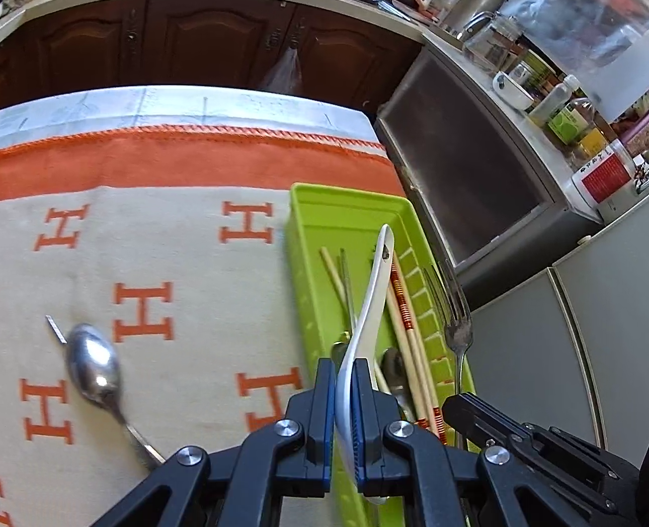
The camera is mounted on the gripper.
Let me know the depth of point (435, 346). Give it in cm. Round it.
about 24 cm
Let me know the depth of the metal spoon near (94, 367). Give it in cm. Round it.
about 15 cm
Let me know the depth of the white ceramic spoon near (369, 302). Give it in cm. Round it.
about 14 cm
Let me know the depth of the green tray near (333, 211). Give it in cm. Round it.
about 27 cm
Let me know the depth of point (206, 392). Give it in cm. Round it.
about 18 cm
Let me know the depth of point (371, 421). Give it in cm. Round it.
about 8 cm
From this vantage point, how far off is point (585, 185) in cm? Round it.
about 44 cm
